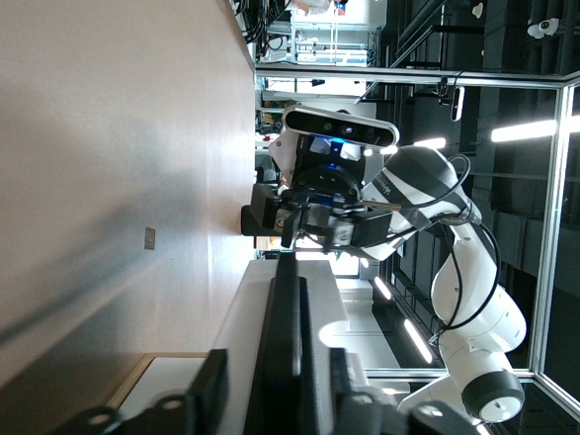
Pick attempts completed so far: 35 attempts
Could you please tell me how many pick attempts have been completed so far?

So far, 35 attempts have been completed.

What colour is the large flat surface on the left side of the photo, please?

Tan or light brown

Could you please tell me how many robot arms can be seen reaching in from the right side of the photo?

There is one robot arm reaching in from the right.

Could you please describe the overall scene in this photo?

The view appears rotated sideways, with a broad, plain tan surface filling the left side and dark gripper parts along the bottom edge. A white and dark grey robot arm with a camera bar mounted near its end reaches in from the right, inside a metal frame. Behind it is an indoor space with a dark ceiling and bright strip lights.

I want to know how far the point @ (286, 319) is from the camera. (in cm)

18.4

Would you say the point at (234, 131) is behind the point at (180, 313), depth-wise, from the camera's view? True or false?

true

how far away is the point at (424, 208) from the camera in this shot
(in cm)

57.5

